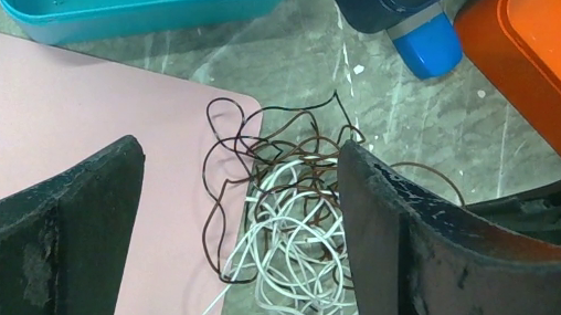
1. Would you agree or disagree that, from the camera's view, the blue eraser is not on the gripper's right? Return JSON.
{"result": "disagree"}
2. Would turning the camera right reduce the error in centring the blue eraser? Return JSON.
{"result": "yes"}
